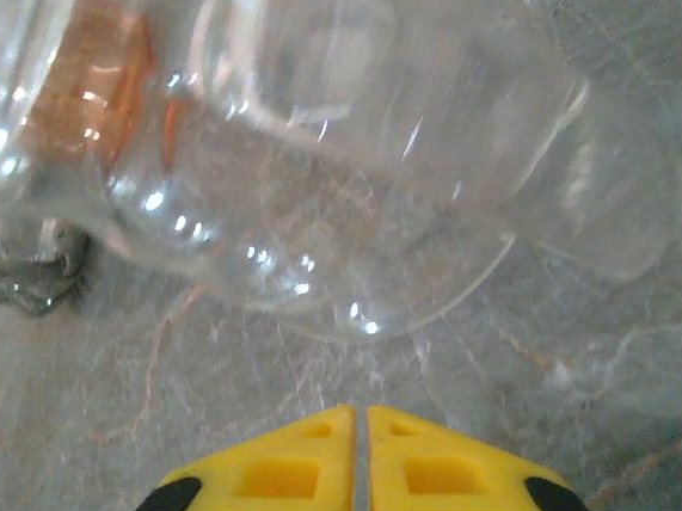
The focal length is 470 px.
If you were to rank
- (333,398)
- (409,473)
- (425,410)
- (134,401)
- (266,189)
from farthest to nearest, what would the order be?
(134,401) > (266,189) > (333,398) > (425,410) > (409,473)

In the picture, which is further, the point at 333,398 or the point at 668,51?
the point at 333,398

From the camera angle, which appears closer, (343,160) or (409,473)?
(409,473)

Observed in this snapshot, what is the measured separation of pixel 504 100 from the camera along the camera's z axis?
0.370ft

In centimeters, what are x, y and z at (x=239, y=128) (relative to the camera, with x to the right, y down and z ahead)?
(-4.3, -5.4, 20.0)

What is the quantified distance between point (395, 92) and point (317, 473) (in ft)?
0.355

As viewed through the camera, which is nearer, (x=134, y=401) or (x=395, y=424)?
(x=395, y=424)

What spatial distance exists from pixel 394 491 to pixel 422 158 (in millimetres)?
90

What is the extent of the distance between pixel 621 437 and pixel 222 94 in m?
0.197

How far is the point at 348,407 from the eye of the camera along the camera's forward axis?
8.8 centimetres

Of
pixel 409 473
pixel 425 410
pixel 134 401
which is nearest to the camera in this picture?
pixel 409 473

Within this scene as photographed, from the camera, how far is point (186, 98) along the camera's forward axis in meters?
0.235

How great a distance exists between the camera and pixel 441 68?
127 mm

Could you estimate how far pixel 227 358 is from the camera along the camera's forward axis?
7.17 inches

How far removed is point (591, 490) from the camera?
89 millimetres

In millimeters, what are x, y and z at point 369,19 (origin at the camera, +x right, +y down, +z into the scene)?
(9, -77, 151)

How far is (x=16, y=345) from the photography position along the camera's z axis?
40.6 cm

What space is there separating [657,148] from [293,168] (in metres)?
0.115

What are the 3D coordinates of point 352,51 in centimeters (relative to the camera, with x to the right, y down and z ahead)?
(0.4, -6.8, 15.4)

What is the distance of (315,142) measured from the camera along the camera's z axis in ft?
0.534

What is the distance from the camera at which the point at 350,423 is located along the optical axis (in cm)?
8.1

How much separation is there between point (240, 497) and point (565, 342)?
2.79 inches
